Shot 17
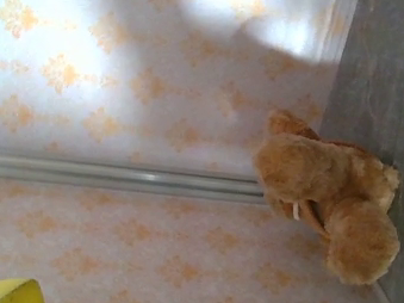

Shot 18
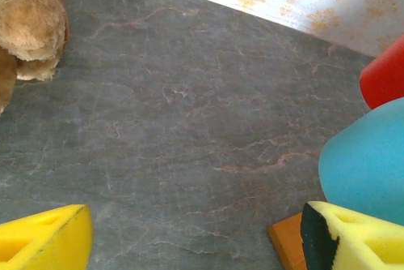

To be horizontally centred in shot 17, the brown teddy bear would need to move left.
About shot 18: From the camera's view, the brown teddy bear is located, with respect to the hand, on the left.
